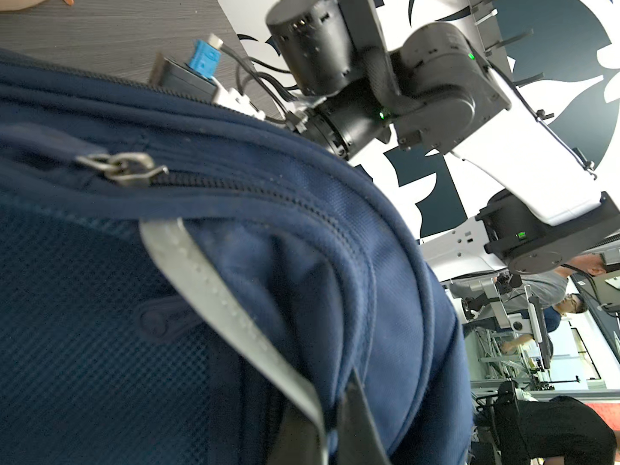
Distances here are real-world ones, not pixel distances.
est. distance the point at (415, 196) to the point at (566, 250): 46.4 centimeters
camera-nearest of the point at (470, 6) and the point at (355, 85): The point at (355, 85)
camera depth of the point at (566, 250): 30.3 centimeters
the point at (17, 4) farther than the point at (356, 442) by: 23.6 centimeters
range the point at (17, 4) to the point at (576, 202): 59.6 centimeters
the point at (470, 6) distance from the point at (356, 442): 68.7 centimeters
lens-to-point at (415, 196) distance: 75.4 centimeters
